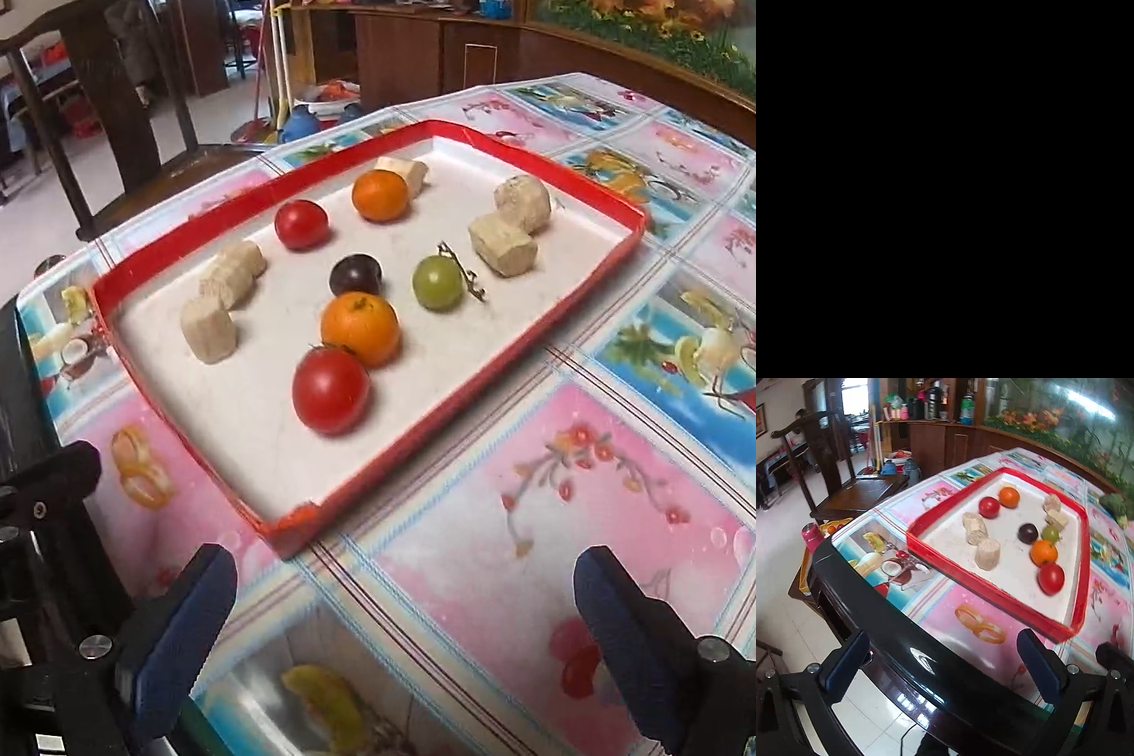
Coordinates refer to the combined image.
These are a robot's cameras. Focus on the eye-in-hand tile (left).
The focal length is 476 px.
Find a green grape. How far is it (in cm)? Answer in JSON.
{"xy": [435, 281], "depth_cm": 22.1}
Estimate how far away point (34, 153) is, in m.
2.29
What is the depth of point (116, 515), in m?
0.17
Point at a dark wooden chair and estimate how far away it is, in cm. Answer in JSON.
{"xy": [111, 104], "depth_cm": 69.3}
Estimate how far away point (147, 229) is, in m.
0.29
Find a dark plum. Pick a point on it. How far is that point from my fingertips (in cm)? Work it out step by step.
Where the fingertips would meet: pixel (404, 548), depth ~ 12.9 cm
Dark plum: pixel (354, 275), depth ~ 22.2 cm
Forward = object depth - fingertip depth = 22.2 - 12.9 = 9.3 cm
Right of the fingertips ~ -2.3 cm
Down from the fingertips ~ -10.5 cm
Total distance = sqrt(forward**2 + right**2 + down**2) = sqrt(9.3**2 + (-2.3)**2 + (-10.5)**2) = 14.2 cm
